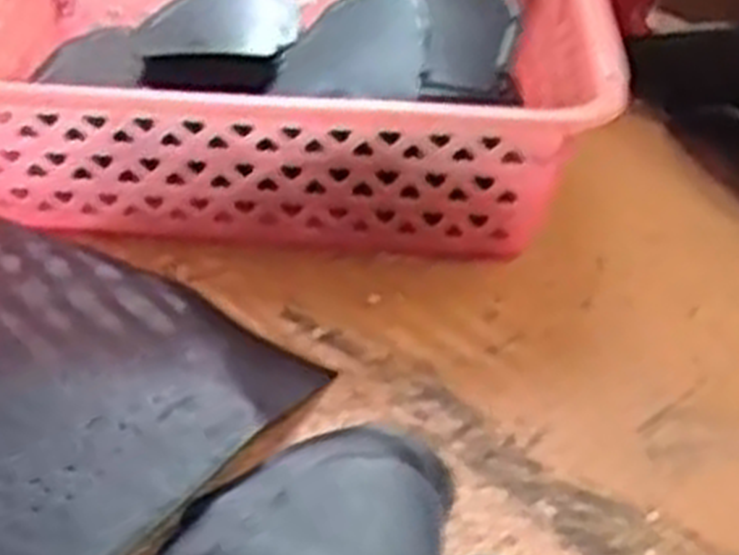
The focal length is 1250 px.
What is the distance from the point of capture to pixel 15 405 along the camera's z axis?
61.3 cm

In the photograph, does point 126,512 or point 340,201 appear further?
point 340,201

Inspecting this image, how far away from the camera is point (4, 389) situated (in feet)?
2.052

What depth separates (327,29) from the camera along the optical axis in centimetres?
78.5

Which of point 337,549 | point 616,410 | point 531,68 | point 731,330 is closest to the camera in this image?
point 337,549

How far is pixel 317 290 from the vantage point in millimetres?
741

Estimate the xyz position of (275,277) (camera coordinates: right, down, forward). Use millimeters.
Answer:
(-56, 0, 750)

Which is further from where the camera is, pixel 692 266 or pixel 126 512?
pixel 692 266

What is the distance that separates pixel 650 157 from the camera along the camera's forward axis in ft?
2.902

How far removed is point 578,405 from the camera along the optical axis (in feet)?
2.168

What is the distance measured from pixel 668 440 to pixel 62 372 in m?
0.309

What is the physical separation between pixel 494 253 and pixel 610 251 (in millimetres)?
72

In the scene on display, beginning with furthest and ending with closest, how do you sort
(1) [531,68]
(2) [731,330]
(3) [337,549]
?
1. (1) [531,68]
2. (2) [731,330]
3. (3) [337,549]

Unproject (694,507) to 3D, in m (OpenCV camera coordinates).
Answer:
(0.153, 0.109, 0.607)

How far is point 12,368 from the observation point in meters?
0.640

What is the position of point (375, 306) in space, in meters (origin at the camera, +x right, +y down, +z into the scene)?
(0.004, 0.017, 0.725)

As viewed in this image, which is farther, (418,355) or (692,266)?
(692,266)

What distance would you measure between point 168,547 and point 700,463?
265 mm

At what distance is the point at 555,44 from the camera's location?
844 mm

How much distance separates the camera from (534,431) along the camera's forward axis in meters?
0.643

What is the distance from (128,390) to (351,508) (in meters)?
0.132

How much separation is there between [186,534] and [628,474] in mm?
217

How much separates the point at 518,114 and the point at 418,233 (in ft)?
0.346
